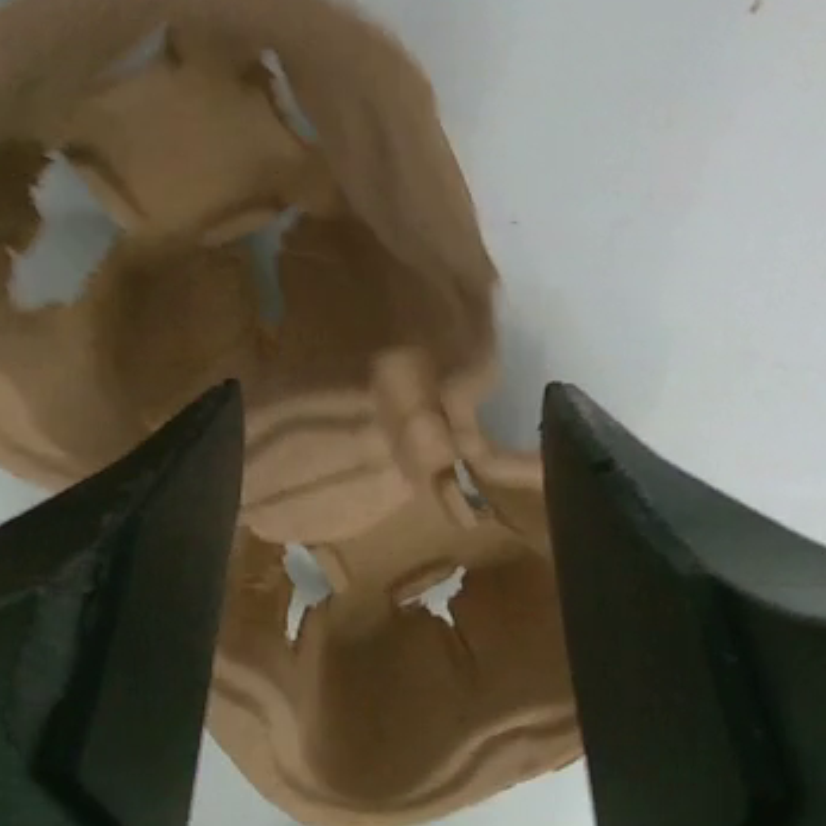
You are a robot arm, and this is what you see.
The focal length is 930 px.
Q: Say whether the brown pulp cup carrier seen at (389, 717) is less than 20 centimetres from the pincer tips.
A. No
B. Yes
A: B.
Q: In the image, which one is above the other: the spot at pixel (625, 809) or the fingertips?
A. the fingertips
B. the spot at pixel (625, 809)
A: A.
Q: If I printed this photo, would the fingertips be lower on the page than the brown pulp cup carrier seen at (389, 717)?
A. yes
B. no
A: B.
